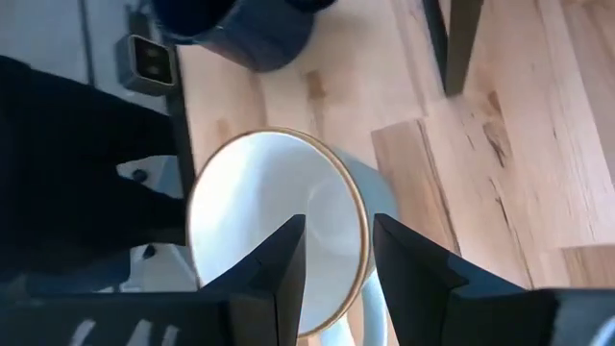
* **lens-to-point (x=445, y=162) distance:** 21.9 centimeters
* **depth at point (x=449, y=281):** 6.1 centimeters
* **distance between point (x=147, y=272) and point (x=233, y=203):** 157.8 centimeters
